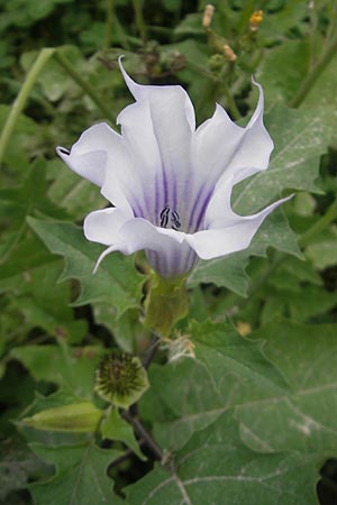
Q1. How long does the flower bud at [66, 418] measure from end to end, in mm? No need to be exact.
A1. 24 mm

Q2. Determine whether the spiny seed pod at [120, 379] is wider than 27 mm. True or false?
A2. False

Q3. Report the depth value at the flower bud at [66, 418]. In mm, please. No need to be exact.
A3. 337 mm

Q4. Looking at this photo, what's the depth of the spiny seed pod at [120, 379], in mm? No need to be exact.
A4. 337 mm

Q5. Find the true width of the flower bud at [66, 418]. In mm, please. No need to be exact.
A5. 8 mm

